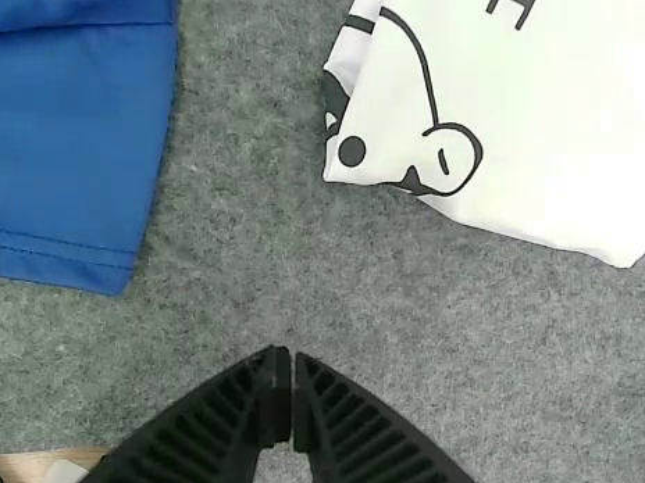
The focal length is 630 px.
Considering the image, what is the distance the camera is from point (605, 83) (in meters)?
0.235

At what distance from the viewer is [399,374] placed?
270 millimetres

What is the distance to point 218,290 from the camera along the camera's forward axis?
0.251 m

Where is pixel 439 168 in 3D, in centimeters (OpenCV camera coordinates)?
(4.3, -2.7, 22.9)

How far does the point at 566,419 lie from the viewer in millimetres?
288

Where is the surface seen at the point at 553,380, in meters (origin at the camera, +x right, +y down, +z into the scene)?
(0.106, 0.064, 0.284)

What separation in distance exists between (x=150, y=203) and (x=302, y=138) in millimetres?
63

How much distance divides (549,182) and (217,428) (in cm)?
17.5

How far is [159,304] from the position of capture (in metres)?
0.248

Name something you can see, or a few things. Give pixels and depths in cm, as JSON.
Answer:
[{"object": "white shirt", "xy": [573, 97], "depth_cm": 23.4}, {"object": "blue shirt", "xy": [18, 111], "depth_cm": 22.4}]

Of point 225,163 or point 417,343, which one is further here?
point 417,343

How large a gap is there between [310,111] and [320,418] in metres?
0.160

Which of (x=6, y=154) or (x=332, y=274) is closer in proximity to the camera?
(x=6, y=154)

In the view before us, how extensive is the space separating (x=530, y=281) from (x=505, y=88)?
89 mm

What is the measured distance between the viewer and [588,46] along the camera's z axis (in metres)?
0.234

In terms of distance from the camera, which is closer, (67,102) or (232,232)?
(67,102)

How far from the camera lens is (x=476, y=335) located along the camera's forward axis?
0.274 m

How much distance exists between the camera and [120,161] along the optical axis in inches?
9.10
